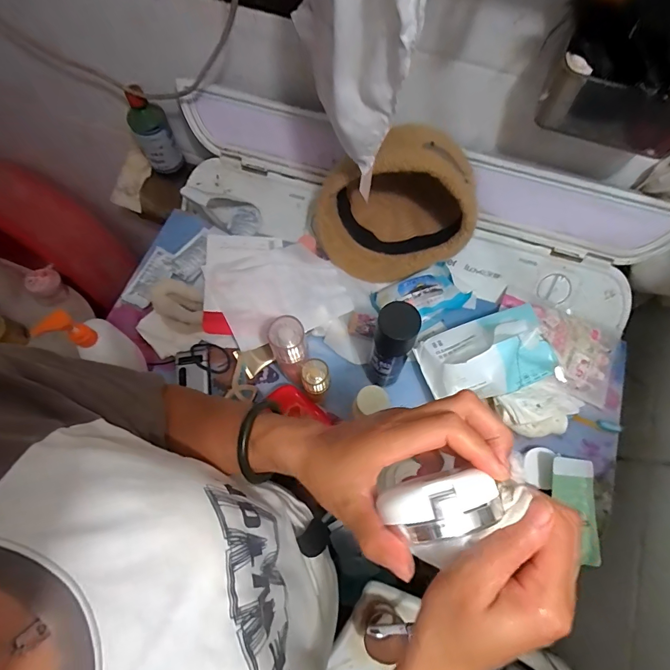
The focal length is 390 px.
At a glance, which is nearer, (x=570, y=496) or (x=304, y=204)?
(x=570, y=496)

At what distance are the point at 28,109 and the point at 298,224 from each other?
2.424 ft

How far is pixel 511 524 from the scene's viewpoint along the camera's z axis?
0.21 m

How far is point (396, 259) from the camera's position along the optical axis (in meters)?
0.65

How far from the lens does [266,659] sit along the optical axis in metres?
0.22

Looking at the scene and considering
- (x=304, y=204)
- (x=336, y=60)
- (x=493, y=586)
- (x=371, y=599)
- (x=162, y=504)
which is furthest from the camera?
(x=304, y=204)

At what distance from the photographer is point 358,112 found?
412 mm

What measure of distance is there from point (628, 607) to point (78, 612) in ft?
2.62

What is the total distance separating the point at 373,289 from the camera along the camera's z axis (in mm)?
671

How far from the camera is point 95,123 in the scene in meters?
0.92

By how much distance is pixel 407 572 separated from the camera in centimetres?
19.7

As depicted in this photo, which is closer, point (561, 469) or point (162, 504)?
point (162, 504)

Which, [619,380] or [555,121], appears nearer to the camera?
[555,121]

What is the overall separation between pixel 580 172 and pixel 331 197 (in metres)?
0.37

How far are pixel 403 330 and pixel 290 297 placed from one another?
0.23 meters

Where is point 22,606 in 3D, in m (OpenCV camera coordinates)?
(-0.139, 0.121, 0.167)

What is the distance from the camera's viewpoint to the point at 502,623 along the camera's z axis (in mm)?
192

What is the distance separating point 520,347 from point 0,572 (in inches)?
22.56

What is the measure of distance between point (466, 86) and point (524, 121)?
0.317 feet

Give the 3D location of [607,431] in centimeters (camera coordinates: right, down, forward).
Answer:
(41.8, 15.0, 58.0)

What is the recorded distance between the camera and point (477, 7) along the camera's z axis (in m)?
0.46

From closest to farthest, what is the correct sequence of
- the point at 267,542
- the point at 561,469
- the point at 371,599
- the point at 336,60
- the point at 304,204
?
the point at 267,542 < the point at 336,60 < the point at 561,469 < the point at 371,599 < the point at 304,204

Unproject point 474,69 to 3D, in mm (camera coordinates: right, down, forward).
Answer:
(180, -339, 519)
